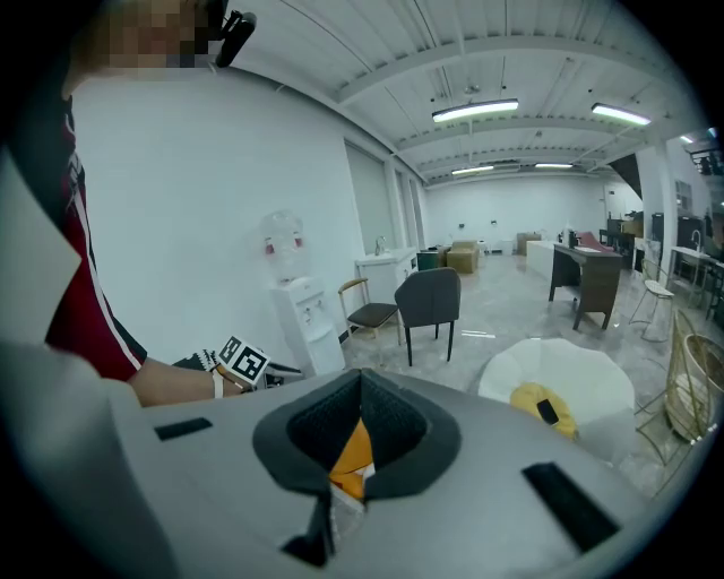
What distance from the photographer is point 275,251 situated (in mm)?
1002

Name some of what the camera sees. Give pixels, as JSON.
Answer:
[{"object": "orange pillow", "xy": [353, 454]}]

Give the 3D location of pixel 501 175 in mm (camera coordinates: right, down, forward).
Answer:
(3902, -3130, 3458)

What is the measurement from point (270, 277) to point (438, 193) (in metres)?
5.420

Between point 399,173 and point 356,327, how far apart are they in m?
3.661

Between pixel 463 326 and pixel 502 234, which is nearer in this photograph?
pixel 463 326

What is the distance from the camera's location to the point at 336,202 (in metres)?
1.705

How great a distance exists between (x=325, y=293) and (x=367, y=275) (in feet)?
2.855

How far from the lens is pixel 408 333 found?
1.202 m

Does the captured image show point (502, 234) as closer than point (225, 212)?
No

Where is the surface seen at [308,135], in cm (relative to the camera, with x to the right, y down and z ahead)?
(-53.2, -151.7, 131.9)

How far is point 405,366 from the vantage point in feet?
4.269

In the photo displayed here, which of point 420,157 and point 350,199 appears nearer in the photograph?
point 350,199

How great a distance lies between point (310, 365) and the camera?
118.2 cm

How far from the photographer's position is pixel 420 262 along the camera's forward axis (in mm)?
2828

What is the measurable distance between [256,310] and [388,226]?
9.144 ft

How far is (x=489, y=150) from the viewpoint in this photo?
9.473ft

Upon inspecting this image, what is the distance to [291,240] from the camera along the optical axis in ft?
3.380
